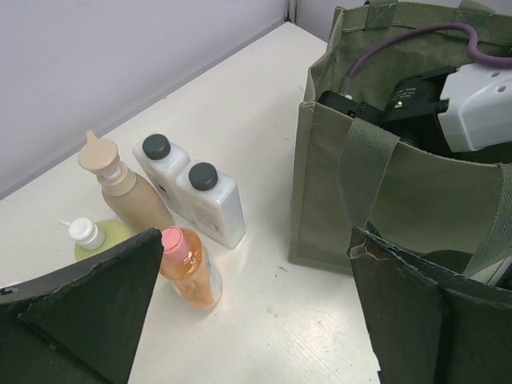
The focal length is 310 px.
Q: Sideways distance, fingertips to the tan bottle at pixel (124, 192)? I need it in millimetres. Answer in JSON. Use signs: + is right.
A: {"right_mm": -181}
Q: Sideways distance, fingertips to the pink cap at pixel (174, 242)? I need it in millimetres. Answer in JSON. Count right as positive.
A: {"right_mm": -85}
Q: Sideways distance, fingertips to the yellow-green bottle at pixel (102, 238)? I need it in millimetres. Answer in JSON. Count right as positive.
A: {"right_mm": -199}
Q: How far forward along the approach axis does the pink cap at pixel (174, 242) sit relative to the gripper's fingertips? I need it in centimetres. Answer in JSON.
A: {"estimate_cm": 8.4}
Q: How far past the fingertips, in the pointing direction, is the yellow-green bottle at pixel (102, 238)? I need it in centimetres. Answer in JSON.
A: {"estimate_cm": 12.9}
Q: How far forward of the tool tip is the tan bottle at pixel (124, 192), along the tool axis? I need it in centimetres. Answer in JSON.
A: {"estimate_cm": 19.0}
